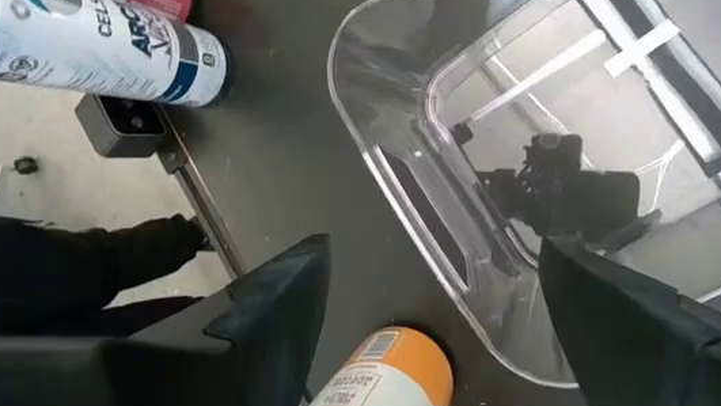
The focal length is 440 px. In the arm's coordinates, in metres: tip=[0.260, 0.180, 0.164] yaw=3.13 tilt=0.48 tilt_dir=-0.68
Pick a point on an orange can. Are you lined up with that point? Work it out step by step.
Orange can: at (383, 379)
Going straight down, the gripper lands at: (517, 188)
Error right in the picture ≈ -0.054 m
Error up in the picture ≈ -0.091 m
Picture right, in the arm's axes = (cos(yaw), sin(yaw)) = (cos(3.13), sin(3.13)) = (-1.000, 0.012)
Picture up, in the arm's axes = (-sin(yaw), cos(yaw)) = (-0.012, -1.000)
Move = error right × picture right + error up × picture up = -0.054 × (-1.000, 0.012) + (-0.091) × (-0.012, -1.000) = (0.055, 0.090) m
Target = tip + move = (0.260, 0.180) + (0.055, 0.090) = (0.315, 0.270) m
Length of the move = √(0.055² + 0.090²) = 0.105 m
Lined up (within 0.02 m)? 0.105 ≥ 0.02, so no
